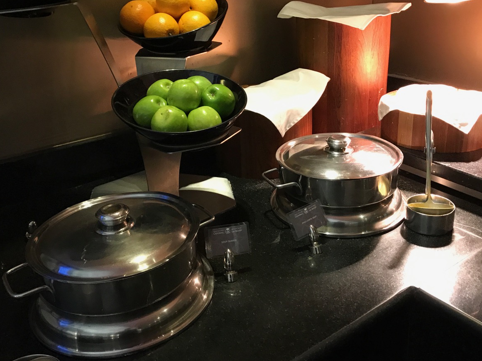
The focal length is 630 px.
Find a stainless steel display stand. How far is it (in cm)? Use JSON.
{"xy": [150, 150], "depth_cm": 139.1}
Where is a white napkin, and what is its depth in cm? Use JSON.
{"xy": [341, 13], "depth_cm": 177.9}
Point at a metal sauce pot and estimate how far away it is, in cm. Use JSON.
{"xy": [114, 252], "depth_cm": 112.7}
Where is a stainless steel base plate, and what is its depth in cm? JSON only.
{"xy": [123, 324], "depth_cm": 112.0}
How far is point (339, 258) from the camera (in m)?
1.33
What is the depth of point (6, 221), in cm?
147.2
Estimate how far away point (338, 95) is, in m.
1.77
